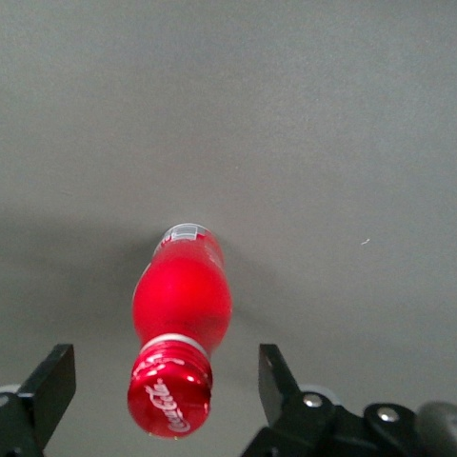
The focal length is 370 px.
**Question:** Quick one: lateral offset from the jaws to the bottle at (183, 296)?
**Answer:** Seen from the wrist camera, the bottle at (183, 296) is offset from the fingertips by 0.9 centimeters to the right.

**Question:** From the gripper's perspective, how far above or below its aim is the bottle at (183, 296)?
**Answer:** Relative to where the jaws point in the wrist view, the bottle at (183, 296) is 2.1 centimeters up.

